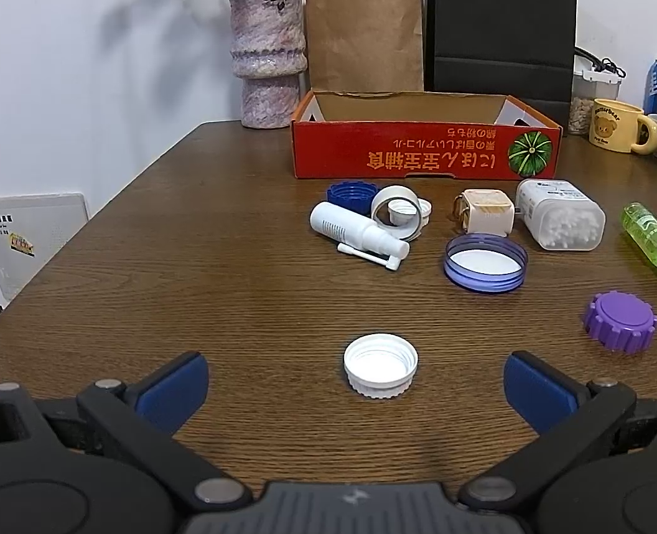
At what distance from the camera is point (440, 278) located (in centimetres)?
35.4

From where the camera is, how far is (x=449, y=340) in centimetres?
29.1

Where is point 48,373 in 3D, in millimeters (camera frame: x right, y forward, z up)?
(-191, 269, -74)

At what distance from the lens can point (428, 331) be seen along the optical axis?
30.1 centimetres

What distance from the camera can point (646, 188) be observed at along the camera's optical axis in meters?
0.517

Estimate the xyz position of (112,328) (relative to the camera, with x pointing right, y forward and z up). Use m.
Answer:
(-0.158, 0.311, -0.046)

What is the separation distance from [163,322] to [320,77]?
61.4cm

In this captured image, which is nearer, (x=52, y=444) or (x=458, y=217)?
(x=52, y=444)

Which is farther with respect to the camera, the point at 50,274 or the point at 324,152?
the point at 324,152

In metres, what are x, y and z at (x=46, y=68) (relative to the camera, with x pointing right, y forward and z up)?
(-0.648, 0.842, 0.434)

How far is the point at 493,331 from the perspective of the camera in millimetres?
296

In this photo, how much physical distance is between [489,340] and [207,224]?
11.63 inches

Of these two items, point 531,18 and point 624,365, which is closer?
point 624,365

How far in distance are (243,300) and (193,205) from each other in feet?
0.674

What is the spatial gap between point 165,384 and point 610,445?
0.350 feet

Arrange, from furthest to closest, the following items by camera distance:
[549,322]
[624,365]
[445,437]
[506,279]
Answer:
[506,279] → [549,322] → [624,365] → [445,437]

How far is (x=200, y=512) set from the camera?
0.190 ft

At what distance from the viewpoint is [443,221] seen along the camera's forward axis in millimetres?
439

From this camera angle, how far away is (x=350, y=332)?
11.98 inches

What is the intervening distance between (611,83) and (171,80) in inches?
33.66

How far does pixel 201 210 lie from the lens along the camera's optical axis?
0.485 metres

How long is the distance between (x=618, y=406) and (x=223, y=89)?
2.979 feet

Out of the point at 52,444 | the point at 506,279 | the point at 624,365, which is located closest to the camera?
the point at 52,444
